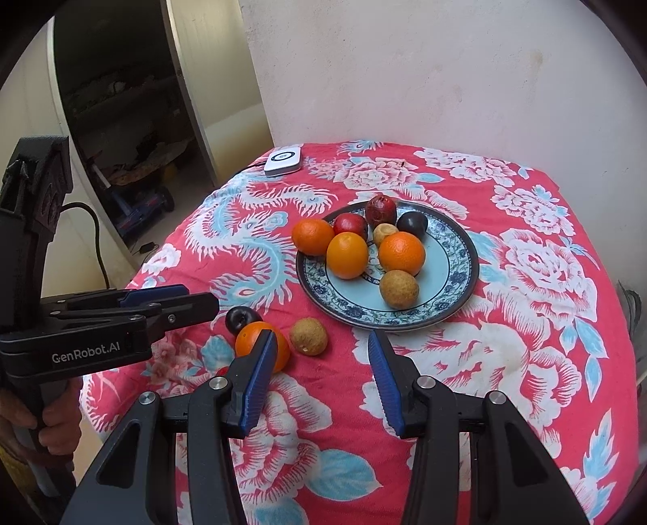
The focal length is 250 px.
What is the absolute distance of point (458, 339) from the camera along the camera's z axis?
14.4cm

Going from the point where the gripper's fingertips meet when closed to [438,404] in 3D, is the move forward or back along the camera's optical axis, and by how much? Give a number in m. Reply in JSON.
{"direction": "back", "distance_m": 0.065}

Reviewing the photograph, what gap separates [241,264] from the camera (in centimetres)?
23.1

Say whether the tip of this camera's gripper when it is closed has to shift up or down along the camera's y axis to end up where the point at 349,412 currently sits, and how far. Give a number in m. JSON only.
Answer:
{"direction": "down", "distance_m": 0.044}

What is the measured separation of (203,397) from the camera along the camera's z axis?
6.6 cm

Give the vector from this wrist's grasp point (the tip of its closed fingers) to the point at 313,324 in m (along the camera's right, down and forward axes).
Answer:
(-0.008, -0.004, 0.021)

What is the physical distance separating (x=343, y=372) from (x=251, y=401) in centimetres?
8.0

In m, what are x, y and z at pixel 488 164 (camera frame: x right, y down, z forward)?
(0.273, -0.179, 0.320)

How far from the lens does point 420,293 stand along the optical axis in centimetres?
17.1

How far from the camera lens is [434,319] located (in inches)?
5.59

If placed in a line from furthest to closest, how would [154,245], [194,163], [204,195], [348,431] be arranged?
[194,163] > [204,195] > [154,245] > [348,431]

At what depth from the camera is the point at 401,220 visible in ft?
0.67

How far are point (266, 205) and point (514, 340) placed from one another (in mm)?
299

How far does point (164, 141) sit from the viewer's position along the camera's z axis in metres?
2.44

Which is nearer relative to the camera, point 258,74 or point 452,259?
point 452,259

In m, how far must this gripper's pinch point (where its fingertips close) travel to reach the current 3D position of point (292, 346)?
0.04

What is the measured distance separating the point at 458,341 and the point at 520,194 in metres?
0.27

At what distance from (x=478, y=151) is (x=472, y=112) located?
0.240 ft

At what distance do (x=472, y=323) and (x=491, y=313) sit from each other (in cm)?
1.8

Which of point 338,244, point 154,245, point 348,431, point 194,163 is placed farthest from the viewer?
point 194,163

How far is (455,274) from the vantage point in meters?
0.17

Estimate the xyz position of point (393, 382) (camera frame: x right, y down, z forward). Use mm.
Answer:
(24, 39, 79)

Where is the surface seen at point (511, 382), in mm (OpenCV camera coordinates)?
(118, 70, 113)

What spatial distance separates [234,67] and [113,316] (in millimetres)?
1761

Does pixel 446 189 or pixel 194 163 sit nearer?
pixel 446 189

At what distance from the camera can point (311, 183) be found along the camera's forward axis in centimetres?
32.2

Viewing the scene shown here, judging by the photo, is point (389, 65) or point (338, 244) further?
point (389, 65)
